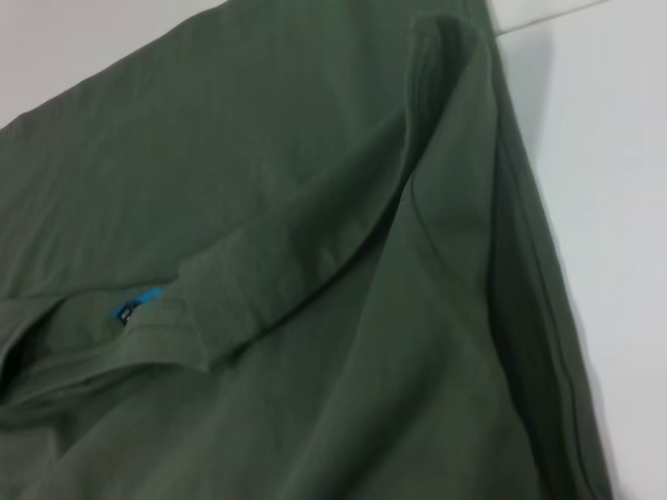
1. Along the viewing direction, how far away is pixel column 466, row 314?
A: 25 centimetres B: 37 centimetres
A
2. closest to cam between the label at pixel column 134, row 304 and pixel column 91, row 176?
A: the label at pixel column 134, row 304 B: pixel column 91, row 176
A
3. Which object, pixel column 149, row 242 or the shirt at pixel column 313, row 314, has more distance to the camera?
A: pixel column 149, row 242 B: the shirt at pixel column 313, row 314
A
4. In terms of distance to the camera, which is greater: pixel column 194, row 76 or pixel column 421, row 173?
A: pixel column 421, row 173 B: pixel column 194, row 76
B
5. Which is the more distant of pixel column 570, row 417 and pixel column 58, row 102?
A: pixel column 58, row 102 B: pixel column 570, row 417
A
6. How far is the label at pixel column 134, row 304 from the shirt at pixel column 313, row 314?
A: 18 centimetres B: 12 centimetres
B
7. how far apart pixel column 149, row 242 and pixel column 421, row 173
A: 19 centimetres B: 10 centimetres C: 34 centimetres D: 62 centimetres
A
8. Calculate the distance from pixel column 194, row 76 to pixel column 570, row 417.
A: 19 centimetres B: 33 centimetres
B
